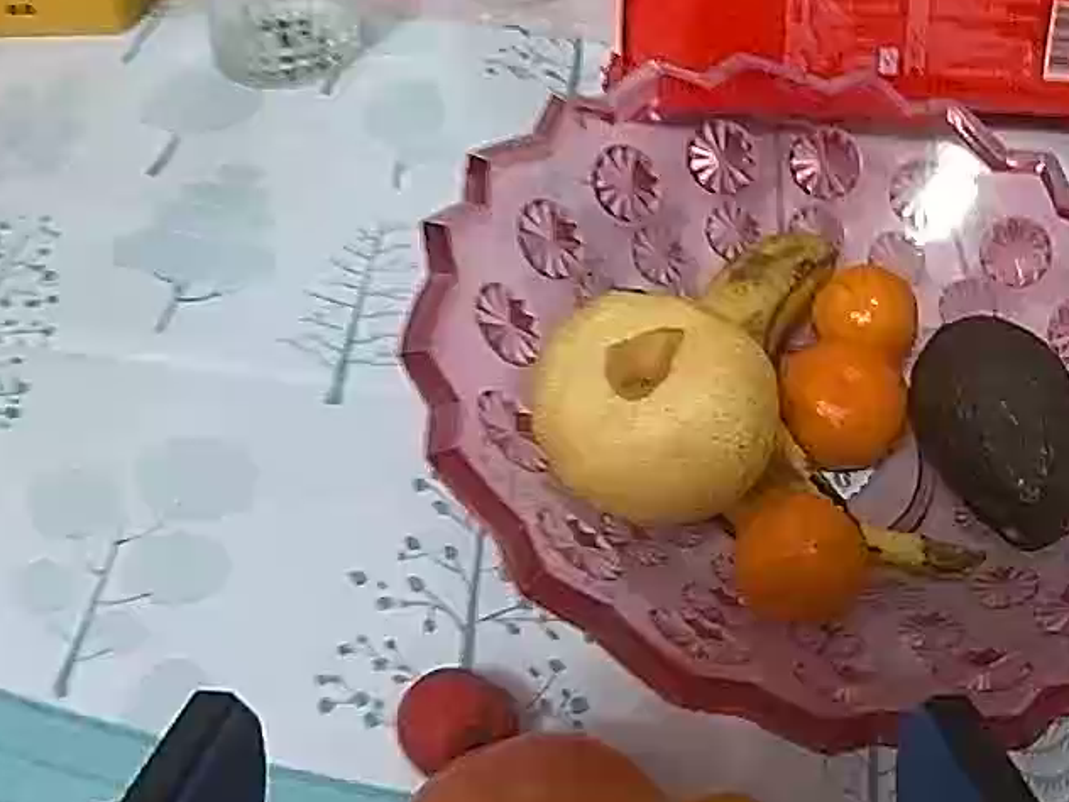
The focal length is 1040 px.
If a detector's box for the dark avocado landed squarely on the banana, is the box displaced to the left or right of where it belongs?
left
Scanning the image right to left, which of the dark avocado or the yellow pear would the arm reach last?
the yellow pear
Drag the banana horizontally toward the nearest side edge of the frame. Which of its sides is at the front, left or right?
right
